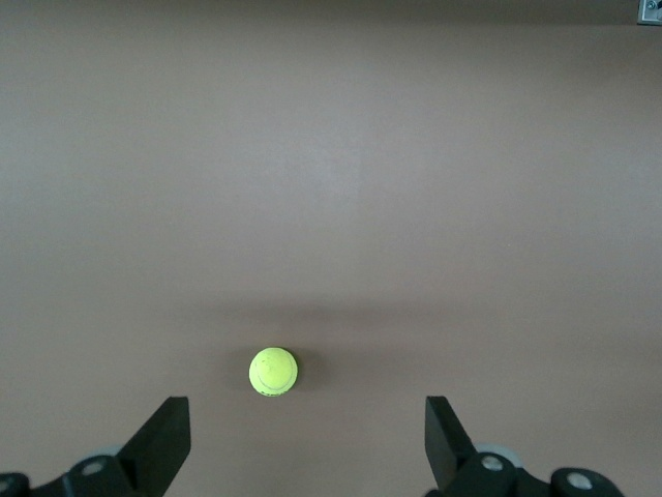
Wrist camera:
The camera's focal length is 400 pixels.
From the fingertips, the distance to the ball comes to 39.0 cm.
